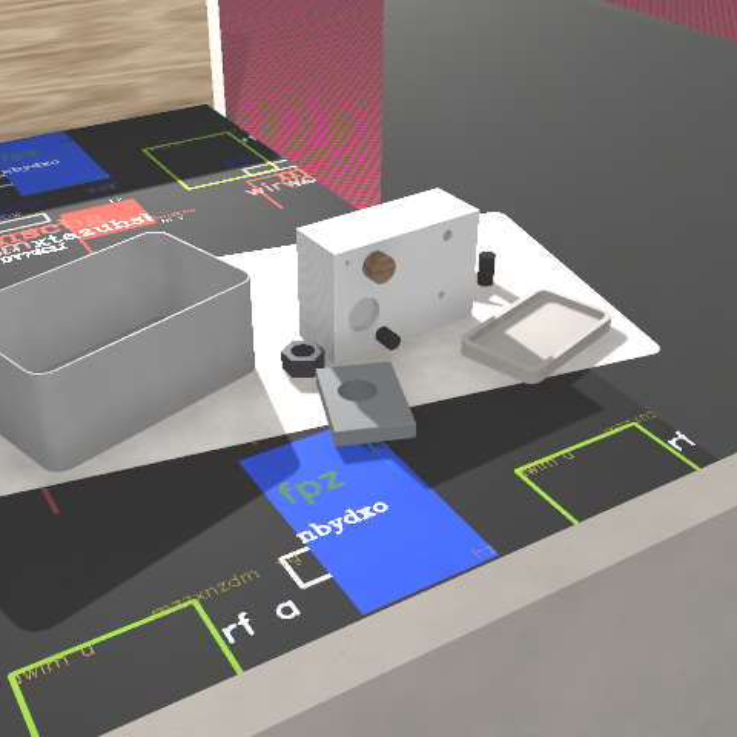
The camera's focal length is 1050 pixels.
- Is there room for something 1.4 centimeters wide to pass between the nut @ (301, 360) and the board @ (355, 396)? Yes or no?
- no
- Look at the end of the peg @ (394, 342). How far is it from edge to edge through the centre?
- about 1.5 centimeters
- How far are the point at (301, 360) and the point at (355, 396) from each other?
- about 5.7 centimeters
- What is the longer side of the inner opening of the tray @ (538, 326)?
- about 12.1 centimeters
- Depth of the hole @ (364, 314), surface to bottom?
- about 0.9 centimeters
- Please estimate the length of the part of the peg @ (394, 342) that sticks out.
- about 1.8 centimeters
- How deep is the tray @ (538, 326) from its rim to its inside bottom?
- about 0.8 centimeters
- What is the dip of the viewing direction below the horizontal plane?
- about 33°
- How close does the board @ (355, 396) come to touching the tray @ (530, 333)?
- about 7.1 centimeters
